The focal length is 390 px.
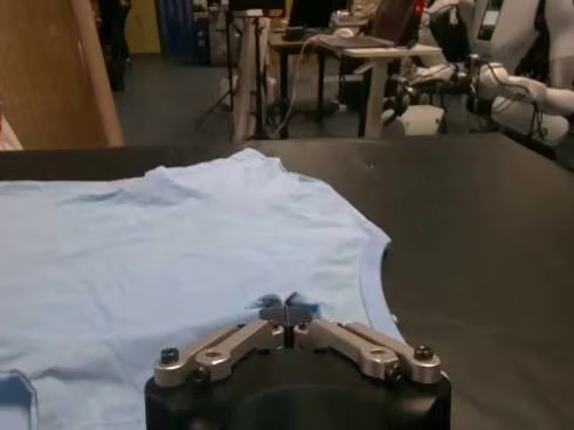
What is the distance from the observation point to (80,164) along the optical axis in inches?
20.62

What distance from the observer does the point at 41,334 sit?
10.21 inches

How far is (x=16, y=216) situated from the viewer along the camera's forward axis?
0.40m

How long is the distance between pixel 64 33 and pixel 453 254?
6.204ft

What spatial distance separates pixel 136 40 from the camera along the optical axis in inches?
229.78

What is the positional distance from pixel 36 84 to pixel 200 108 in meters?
2.26

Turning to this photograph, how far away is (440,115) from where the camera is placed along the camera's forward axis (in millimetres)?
2734

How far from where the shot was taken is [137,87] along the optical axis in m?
4.69

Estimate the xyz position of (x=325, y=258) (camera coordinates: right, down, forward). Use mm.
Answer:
(33, 38, 338)

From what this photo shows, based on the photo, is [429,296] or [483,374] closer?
[483,374]

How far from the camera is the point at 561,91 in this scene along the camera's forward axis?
1.43 metres

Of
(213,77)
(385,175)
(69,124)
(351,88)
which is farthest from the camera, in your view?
(213,77)

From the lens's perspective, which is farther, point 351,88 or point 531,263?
point 351,88

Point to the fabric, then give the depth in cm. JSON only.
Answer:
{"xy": [124, 245], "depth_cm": 35.6}

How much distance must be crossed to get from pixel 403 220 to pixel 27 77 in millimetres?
1851

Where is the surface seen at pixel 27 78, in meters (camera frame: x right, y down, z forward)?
(-1.138, -0.597, 1.620)

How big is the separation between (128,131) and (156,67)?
9.902 ft

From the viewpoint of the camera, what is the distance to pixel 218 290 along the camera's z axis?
30.3 cm
